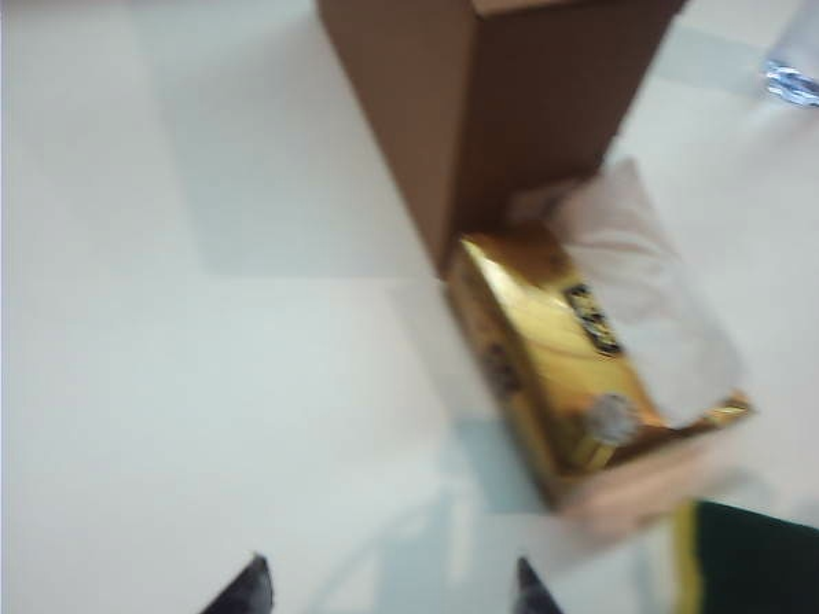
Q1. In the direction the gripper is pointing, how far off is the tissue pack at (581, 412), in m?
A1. 0.163m ahead.

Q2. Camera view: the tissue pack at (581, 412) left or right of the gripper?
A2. Right, as far as I can tell.

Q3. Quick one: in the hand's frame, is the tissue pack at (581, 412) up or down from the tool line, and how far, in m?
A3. Move 0.088m down.

